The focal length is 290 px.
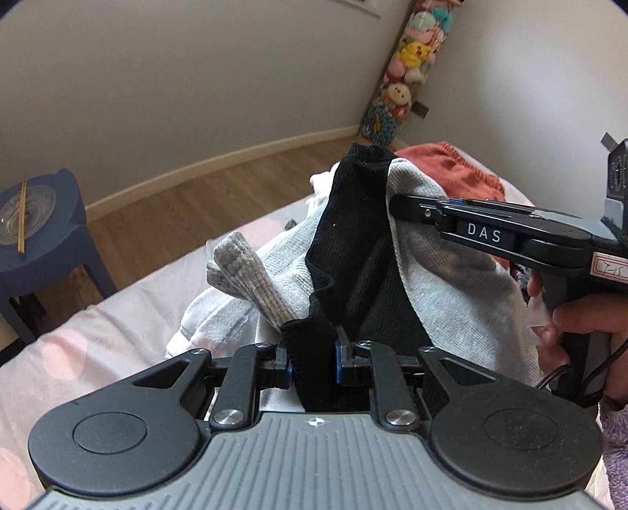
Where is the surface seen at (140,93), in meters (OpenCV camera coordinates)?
(-0.576, -0.553, 0.715)

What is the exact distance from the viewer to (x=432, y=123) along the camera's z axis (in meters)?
1.725

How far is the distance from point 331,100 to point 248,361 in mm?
1693

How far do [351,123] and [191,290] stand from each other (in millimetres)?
1755

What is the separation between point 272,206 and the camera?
3.918ft

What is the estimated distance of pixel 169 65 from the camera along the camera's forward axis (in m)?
0.718

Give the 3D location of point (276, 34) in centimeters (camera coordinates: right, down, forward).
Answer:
(-16.0, -92.4, 91.6)

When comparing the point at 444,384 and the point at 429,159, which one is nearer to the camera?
the point at 444,384

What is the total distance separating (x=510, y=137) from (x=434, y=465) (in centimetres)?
197.8

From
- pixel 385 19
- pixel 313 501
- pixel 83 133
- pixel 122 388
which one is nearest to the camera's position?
pixel 313 501

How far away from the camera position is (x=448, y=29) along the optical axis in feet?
4.023

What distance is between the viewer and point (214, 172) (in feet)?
4.057

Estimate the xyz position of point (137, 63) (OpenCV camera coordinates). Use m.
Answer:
(-0.553, -0.615, 0.622)

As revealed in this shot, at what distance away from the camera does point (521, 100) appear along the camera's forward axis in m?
1.236

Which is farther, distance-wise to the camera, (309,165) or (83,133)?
(309,165)

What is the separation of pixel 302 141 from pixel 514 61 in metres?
1.442

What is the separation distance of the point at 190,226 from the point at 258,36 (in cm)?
79.8

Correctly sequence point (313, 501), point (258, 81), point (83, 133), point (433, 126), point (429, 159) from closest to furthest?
point (313, 501) < point (429, 159) < point (83, 133) < point (258, 81) < point (433, 126)

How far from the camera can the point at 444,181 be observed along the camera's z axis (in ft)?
1.353

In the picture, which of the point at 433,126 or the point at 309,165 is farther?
the point at 433,126

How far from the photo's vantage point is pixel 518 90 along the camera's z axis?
121.6 centimetres

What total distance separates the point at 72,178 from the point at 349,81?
1526mm

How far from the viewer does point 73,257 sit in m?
0.377
